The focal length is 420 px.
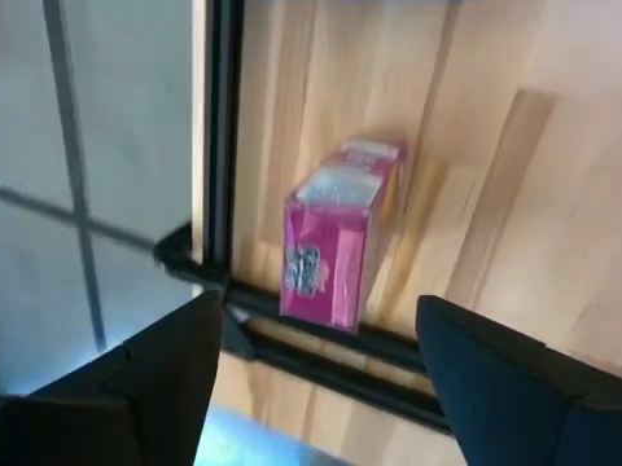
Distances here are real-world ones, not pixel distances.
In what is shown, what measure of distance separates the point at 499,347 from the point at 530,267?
0.25 meters

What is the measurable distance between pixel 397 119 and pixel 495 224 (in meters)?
0.10

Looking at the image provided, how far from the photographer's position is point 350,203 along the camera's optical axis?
0.636 ft

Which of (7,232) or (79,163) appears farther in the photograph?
(7,232)

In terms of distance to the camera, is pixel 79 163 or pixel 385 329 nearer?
pixel 385 329

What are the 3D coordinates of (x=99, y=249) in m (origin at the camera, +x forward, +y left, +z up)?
(1.649, 0.865, -0.066)

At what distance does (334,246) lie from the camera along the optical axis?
0.19 m

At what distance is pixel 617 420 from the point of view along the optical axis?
0.173 feet

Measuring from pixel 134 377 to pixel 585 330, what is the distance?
12.87 inches

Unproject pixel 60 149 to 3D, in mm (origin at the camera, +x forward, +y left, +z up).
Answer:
(1499, 936, 312)

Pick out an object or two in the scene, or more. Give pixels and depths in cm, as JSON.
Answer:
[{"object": "pink box", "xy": [336, 233], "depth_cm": 19.2}]

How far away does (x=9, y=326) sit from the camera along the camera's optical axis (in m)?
2.16

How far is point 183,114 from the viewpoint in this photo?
1.26 metres

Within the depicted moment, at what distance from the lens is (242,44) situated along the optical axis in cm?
29.7

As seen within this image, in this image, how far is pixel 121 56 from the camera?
4.104ft

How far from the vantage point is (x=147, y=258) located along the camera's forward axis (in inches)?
62.14

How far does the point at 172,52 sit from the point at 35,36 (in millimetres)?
549

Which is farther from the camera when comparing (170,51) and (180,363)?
(170,51)
